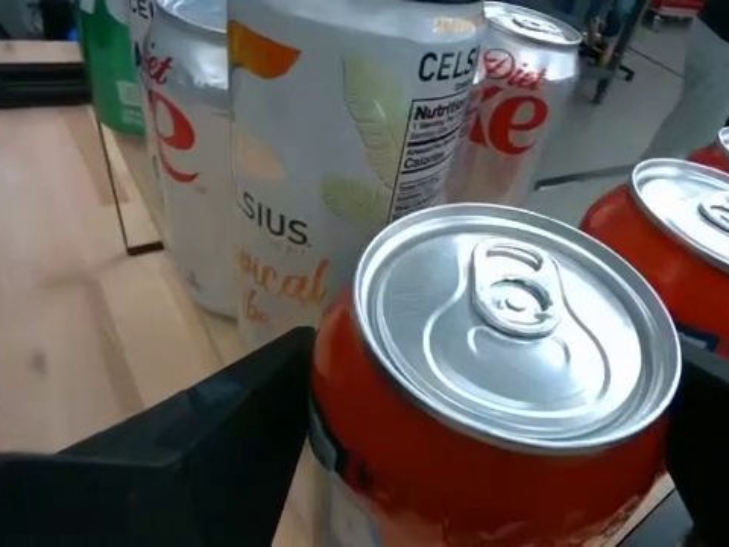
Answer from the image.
[request] Does the silver can at (184, 60) lie on the left-hand or right-hand side of the gripper?
[reply] Easy: left.
[request] In the tool frame, what's the up-or-down component of the offset to the silver can at (184, 60) from the tool axis? Measure in m.
[reply] Just 0.062m up.
[request] After a 0.033m push forward along its pointing axis, is the end effector still shy of the silver can at (184, 60)? Return a boolean.
[reply] True
